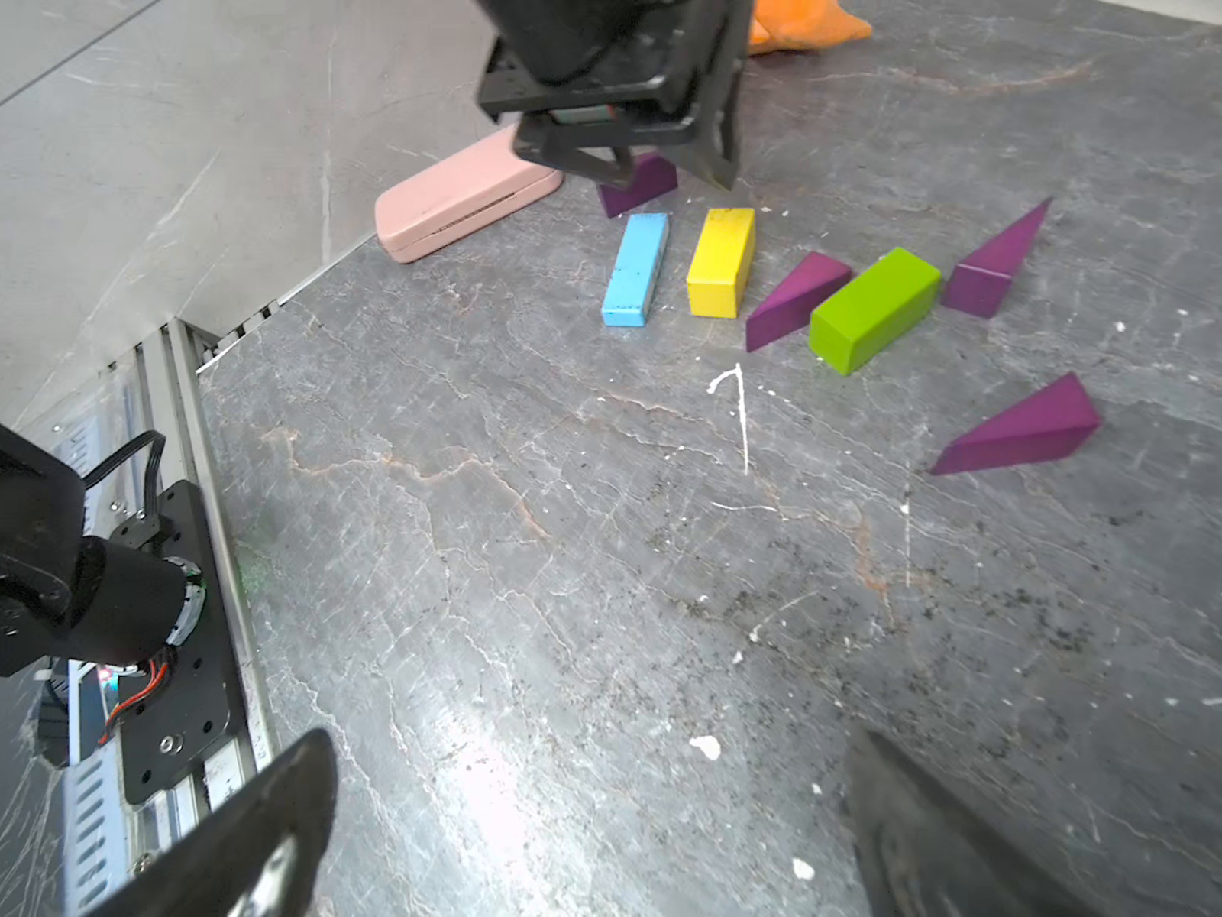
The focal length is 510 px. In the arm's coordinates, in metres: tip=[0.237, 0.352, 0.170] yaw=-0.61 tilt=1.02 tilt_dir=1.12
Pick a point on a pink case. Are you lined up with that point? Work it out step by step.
Pink case: at (464, 198)
Spot straight below the gripper: (691, 773)
Gap right in the picture ≈ -0.150 m
Gap up in the picture ≈ 0.378 m
Picture right, in the arm's axes = (cos(yaw), sin(yaw)) = (cos(-0.61), sin(-0.61)) = (0.820, -0.573)
Picture up, in the arm's axes = (-sin(yaw), cos(yaw)) = (0.573, 0.820)
Move = gap right × picture right + gap up × picture up = -0.150 × (0.820, -0.573) + 0.378 × (0.573, 0.820) = (0.094, 0.396) m
Target = tip + move = (0.237, 0.352) + (0.094, 0.396) = (0.331, 0.748) m
Length of the move = √(0.094² + 0.396²) = 0.407 m
Lined up (within 0.02 m)? 0.407 ≥ 0.02, so no
